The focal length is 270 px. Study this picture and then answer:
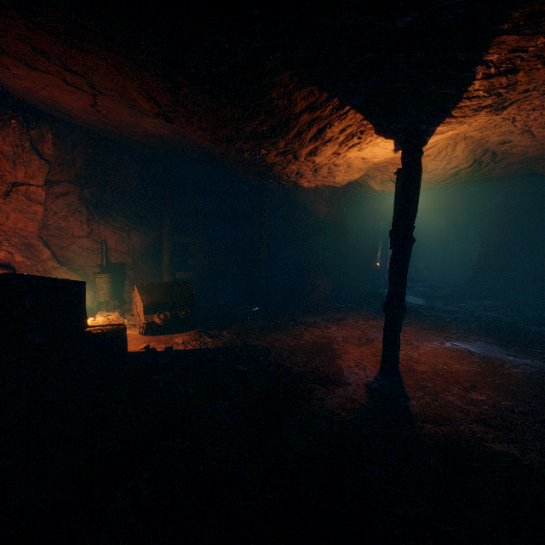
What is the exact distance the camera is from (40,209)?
7.27 metres

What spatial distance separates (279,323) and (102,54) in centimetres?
718

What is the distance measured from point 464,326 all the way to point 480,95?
723cm

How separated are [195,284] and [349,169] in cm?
780

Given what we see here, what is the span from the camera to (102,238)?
9.03 m

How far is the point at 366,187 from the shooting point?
32.4 feet

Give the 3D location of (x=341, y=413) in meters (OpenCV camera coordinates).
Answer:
(1.08, 2.22, 4.30)

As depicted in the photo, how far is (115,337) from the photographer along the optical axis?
16.9 ft

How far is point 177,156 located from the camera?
842 centimetres

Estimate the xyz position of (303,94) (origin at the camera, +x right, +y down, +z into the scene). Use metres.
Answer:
(0.45, -2.56, 3.93)

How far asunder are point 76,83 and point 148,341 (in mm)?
5314

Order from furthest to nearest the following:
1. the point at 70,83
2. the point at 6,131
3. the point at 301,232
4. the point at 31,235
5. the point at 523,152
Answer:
the point at 301,232 > the point at 31,235 > the point at 523,152 > the point at 6,131 > the point at 70,83

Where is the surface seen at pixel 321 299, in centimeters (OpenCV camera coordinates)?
(194, 106, 1078)

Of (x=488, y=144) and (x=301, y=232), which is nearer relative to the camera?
(x=488, y=144)

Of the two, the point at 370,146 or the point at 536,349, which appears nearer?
the point at 370,146

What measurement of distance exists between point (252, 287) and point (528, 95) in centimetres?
851

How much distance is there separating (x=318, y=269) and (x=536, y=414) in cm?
784

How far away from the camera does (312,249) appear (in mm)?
12586

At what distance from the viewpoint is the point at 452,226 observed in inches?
689

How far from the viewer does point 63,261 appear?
880cm

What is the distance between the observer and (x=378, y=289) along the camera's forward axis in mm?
15328

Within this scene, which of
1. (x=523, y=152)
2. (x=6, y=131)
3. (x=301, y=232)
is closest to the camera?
(x=6, y=131)

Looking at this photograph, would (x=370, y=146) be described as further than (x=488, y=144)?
No
